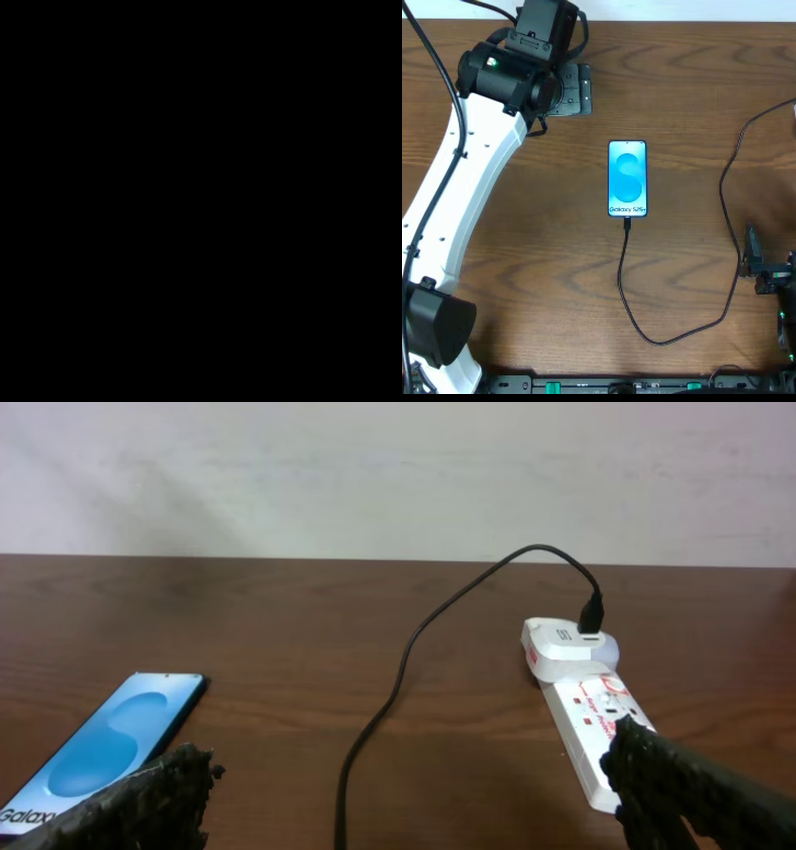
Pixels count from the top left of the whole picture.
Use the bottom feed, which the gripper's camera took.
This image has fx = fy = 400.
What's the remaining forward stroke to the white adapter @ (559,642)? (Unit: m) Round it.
Roughly 0.23 m ahead of the tips.
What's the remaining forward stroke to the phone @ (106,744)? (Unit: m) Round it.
Roughly 0.16 m ahead of the tips.
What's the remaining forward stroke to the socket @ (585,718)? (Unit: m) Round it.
Roughly 0.17 m ahead of the tips.
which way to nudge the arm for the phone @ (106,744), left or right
Left.
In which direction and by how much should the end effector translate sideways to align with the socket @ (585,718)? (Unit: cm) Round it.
It comes to 14 cm right.
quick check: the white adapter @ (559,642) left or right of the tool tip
That's right.
